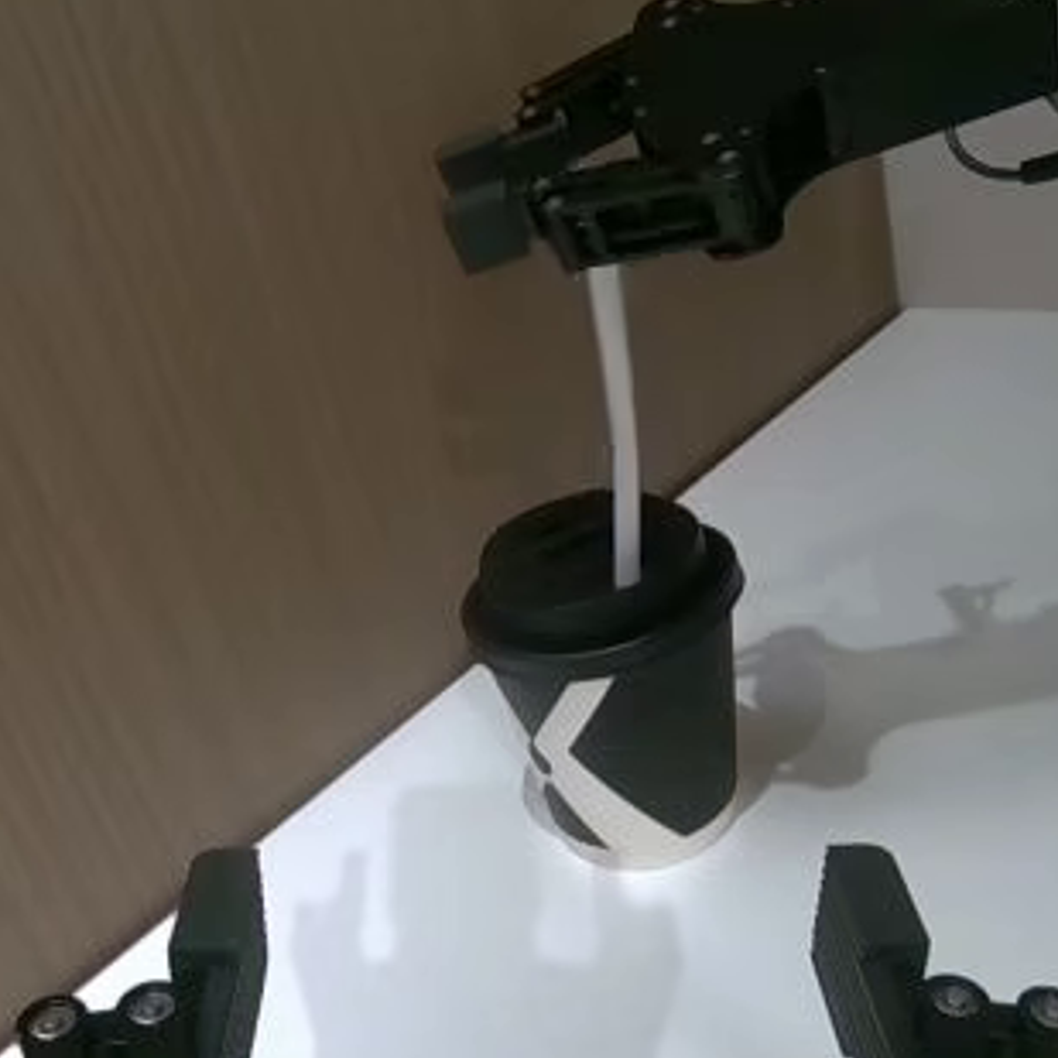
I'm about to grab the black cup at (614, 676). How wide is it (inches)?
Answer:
3.0 inches, roughly.
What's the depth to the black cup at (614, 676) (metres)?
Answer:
0.404 metres, roughly.
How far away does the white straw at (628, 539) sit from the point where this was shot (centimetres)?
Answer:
The camera is 41.0 centimetres from the white straw at (628, 539).
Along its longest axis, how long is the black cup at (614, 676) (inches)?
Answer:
It measures roughly 4.8 inches.
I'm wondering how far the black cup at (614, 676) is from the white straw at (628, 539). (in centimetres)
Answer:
The distance is about 4.2 centimetres.
